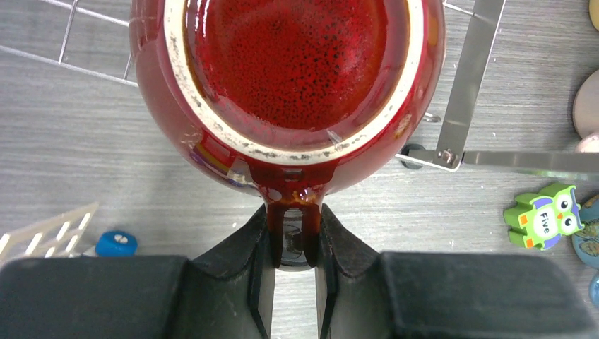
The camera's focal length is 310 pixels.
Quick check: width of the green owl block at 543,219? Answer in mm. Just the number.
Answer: 69
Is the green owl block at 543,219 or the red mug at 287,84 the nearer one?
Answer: red mug
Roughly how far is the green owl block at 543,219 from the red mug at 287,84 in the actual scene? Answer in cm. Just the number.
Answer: 31.9
